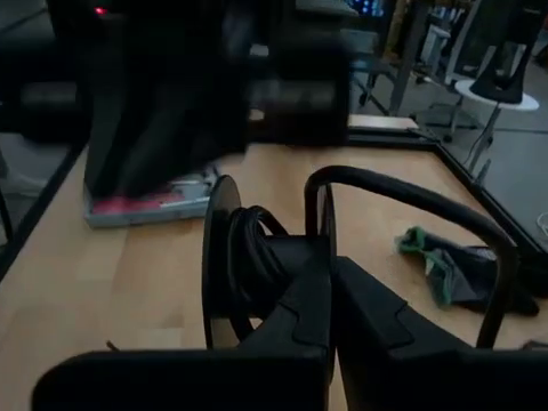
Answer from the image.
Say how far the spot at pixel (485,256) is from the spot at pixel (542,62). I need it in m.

5.869 metres

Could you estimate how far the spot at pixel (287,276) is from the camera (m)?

0.111 metres

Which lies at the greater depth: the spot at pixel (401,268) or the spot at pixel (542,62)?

The spot at pixel (542,62)

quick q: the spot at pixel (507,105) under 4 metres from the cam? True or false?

True

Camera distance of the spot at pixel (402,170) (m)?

0.748 metres

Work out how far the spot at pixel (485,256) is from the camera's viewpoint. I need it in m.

0.478 metres

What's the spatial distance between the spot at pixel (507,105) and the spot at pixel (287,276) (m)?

1.971 metres

